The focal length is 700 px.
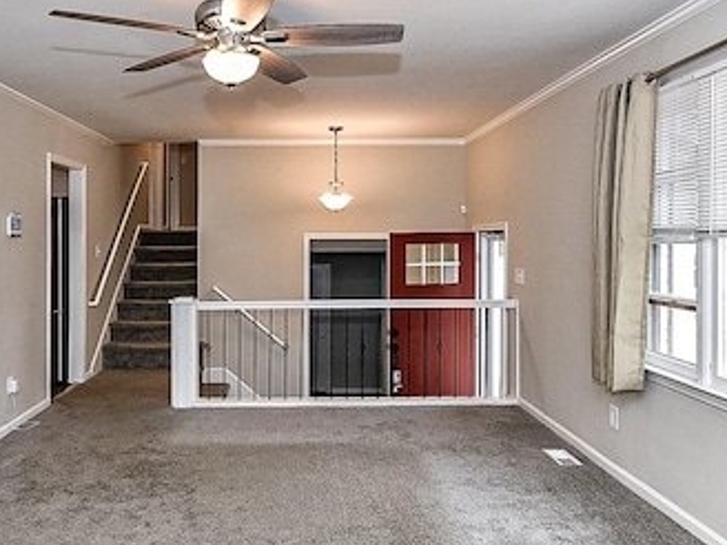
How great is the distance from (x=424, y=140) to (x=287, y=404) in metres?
3.29

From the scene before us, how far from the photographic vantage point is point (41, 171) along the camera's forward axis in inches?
209

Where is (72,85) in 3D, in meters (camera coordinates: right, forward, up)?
(-2.02, 4.58, 1.30)

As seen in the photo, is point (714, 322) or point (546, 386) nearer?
point (714, 322)

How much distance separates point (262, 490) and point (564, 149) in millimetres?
3023

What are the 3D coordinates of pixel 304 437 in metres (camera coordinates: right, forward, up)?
(-0.43, 4.93, -1.16)

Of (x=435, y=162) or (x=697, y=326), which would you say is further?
(x=435, y=162)

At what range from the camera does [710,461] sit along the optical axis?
11.0 ft

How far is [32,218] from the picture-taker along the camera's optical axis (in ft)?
16.8

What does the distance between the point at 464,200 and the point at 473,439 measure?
130 inches

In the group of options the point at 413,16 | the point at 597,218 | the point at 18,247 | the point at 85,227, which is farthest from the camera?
the point at 85,227

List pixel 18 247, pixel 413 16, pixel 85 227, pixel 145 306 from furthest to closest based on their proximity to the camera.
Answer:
pixel 145 306
pixel 85 227
pixel 18 247
pixel 413 16

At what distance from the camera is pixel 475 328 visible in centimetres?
734

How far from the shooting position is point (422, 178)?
7.56 metres

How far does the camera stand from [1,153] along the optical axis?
460 cm

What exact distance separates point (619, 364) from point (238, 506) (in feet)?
6.96

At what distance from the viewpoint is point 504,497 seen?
3.90 meters

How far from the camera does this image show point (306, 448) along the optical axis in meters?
4.68

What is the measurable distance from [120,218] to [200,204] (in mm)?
1266

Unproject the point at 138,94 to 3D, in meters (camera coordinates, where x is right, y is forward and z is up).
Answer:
(-1.65, 4.90, 1.31)

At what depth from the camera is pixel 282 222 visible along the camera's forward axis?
293 inches

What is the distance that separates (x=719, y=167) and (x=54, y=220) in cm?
561
